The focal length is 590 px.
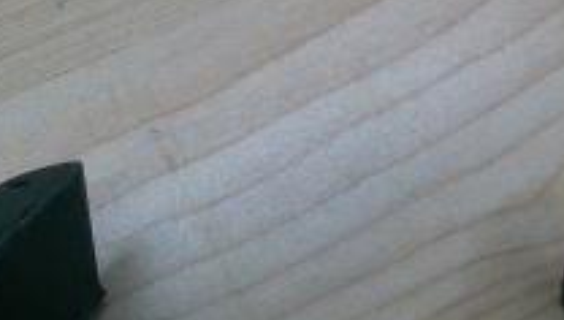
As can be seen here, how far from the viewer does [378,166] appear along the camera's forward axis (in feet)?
0.376

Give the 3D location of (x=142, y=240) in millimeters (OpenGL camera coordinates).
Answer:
(-26, -15, -108)

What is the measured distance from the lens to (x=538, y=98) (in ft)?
0.400

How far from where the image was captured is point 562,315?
10.1 cm

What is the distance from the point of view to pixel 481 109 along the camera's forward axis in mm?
121

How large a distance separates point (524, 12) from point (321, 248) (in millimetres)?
73

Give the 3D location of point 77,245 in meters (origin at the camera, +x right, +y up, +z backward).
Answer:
(-0.030, -0.013, -0.086)

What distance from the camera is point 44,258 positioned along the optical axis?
0.253 feet

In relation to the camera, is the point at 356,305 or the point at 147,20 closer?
the point at 356,305

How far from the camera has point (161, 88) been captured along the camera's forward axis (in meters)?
0.123

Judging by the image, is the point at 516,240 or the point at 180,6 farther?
the point at 180,6

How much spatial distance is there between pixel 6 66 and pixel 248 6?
0.052 meters

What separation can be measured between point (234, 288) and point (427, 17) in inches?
2.89

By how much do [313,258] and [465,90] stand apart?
0.049 m

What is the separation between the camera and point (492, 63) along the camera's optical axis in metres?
0.126

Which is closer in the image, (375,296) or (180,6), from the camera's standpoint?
(375,296)

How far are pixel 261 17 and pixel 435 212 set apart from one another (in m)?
0.057

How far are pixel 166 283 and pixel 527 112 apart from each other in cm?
7.9

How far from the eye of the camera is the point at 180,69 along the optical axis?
126 mm

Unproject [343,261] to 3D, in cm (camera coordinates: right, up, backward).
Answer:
(1.1, -1.9, -10.5)

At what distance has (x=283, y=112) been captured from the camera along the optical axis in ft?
0.396
